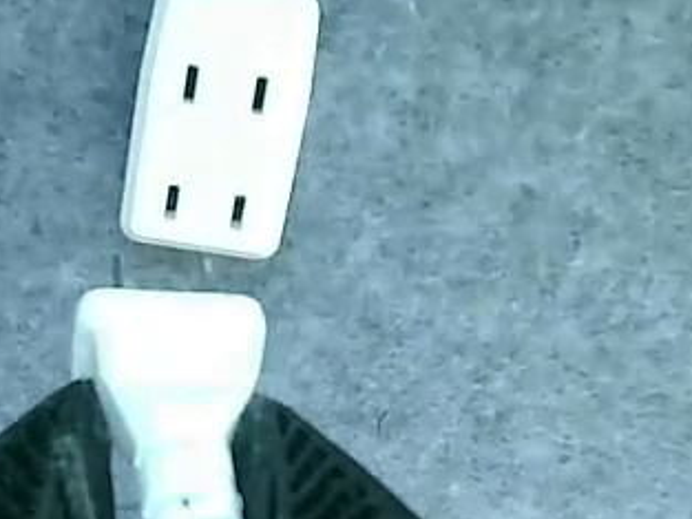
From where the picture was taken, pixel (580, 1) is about 185mm away.
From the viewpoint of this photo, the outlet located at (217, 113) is 168mm away.
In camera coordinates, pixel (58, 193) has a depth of 190mm.
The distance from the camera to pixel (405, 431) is 217mm.
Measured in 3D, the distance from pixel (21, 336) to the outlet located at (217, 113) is 70mm.
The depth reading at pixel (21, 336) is 201mm.
